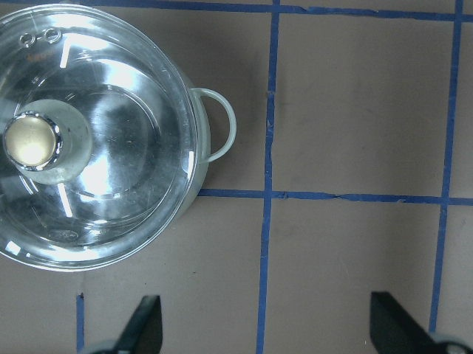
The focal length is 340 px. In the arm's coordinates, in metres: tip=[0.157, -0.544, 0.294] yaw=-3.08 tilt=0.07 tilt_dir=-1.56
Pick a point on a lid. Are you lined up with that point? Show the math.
Lid: pixel (97, 119)
Going straight down, the gripper lands at: (247, 216)
Gap right in the image ≈ -0.173 m
Gap up in the image ≈ 0.124 m
Image right, in the arm's axes = (cos(yaw), sin(yaw)) = (cos(-3.08), sin(-3.08)) = (-0.998, -0.062)
Image up, in the arm's axes = (-sin(yaw), cos(yaw)) = (0.062, -0.998)
Move = gap right · image right + gap up · image up = -0.173 · (-0.998, -0.062) + 0.124 · (0.062, -0.998) = (0.180, -0.113) m
Target = tip + move = (0.157, -0.544) + (0.180, -0.113) = (0.337, -0.657) m
Length of the move = √(0.180² + (-0.113)²) = 0.213 m
Lined up (within 0.02 m)? 0.213 ≥ 0.02, so no
